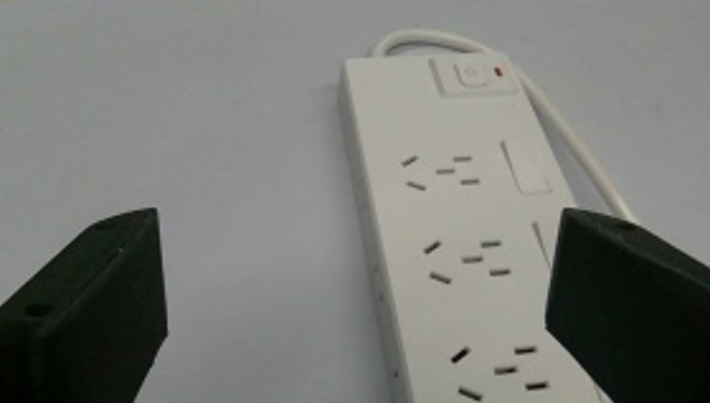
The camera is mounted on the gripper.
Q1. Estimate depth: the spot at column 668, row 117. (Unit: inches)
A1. around 12.1 in

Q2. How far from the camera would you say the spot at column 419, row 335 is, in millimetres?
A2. around 193 mm

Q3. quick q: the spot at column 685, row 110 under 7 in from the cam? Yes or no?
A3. no

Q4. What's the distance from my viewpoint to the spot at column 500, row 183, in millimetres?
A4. around 237 mm

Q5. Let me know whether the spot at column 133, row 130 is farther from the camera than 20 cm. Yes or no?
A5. yes

